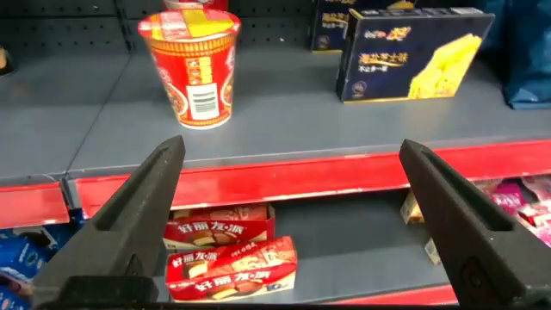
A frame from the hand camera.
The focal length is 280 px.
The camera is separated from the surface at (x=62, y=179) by twenty-six centimetres.
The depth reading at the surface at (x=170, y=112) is thirty-four centimetres.
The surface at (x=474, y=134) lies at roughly thirty-two centimetres from the camera.
